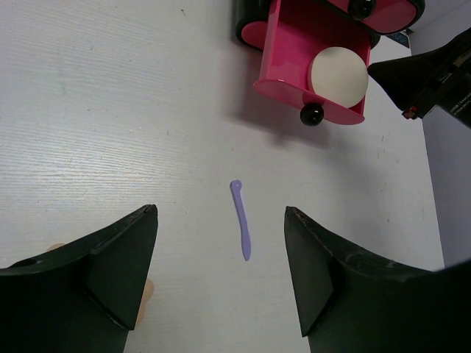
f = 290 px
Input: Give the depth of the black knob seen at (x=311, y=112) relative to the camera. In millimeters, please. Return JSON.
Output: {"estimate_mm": 372}
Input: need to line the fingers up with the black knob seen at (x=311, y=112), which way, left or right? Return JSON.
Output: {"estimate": "right"}
